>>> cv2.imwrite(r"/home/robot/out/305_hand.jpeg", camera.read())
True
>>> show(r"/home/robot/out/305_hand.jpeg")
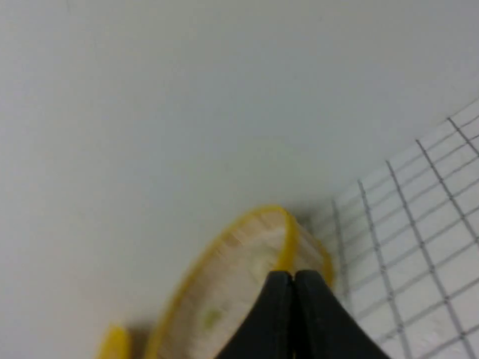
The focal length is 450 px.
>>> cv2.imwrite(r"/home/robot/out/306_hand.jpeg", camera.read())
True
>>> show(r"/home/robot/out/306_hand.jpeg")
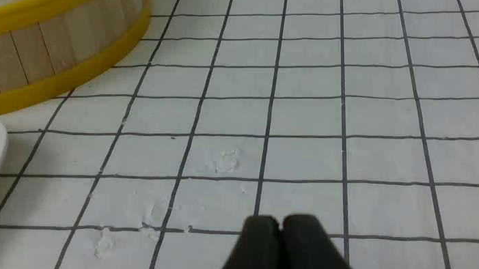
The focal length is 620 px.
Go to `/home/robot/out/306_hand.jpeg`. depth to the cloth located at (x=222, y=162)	37.9 cm.
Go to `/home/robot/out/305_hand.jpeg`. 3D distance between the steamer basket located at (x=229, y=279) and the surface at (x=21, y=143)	34.9 cm.
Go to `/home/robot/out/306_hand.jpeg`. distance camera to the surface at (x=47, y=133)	41.4 cm.
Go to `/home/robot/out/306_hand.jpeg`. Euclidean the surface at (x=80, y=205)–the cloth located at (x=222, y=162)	8.6 cm.
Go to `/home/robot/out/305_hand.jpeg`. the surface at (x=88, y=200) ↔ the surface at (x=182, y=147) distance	17.5 cm.
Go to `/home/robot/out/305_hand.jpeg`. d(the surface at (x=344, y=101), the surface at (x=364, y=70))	4.7 cm.
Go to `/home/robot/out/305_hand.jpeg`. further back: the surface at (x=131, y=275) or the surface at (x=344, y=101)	The surface at (x=131, y=275).
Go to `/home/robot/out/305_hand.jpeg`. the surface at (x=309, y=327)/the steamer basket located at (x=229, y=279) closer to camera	The surface at (x=309, y=327).
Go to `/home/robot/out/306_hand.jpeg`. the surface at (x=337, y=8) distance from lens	51.5 cm.
